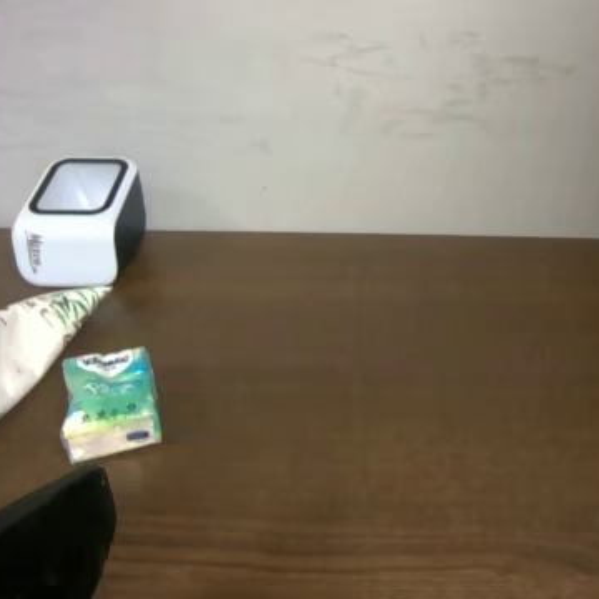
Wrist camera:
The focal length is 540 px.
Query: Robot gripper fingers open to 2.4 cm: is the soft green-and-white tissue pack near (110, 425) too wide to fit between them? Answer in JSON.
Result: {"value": true}
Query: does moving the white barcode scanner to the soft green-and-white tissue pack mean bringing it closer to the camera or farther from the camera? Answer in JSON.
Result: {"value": "closer"}
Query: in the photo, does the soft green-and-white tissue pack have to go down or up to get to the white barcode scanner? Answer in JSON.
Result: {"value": "up"}
